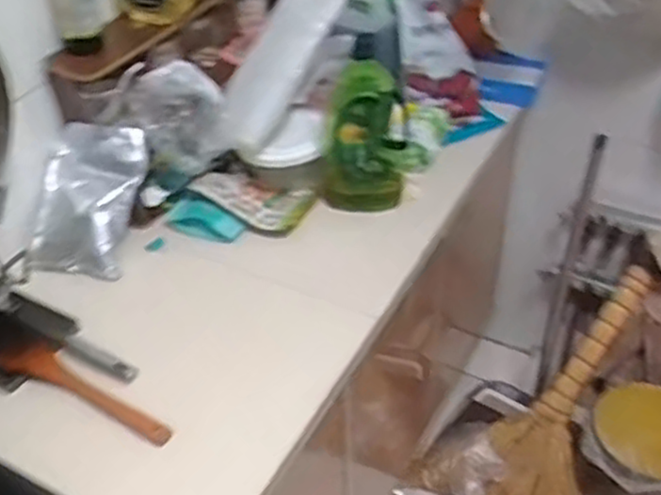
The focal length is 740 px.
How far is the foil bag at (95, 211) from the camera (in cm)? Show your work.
Edge pixels: (107, 125), (69, 274)
Real span ≈ 23.1 cm
Apparent span = √((107 − 69)² + (274 − 125)²) = 154 px
Depth = focal length × real span ÷ apparent span = 740 × 23.1 ÷ 154 = 111.0 cm
